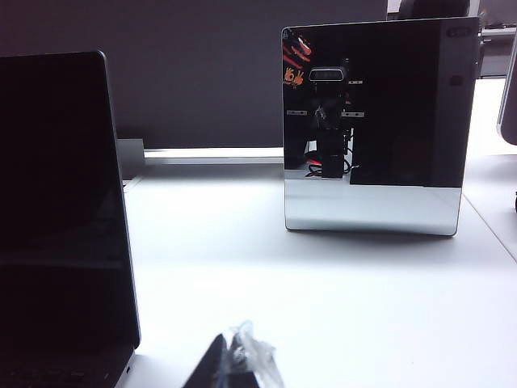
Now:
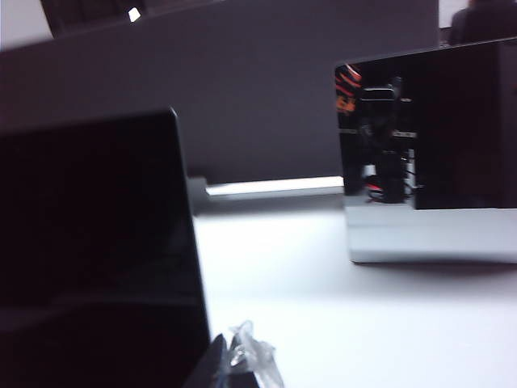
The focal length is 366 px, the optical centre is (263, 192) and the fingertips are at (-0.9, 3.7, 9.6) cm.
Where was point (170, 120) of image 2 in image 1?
[98, 62]
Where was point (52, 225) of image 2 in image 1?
out of view
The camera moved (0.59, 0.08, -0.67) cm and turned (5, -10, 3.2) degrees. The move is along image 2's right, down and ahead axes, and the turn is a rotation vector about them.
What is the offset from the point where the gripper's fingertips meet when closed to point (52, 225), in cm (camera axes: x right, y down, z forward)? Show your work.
Same point in image 1: out of view, so can't triangulate
Estimated depth: about 25.5 cm
Right of the camera: about -14.5 cm
Down from the camera: about 2.3 cm
Offset = (right, down, depth) - fingertips = (-14.5, 2.3, 25.5) - (-0.9, 3.7, 9.6) = (-13.6, -1.4, 15.9) cm
Between the fingers? no
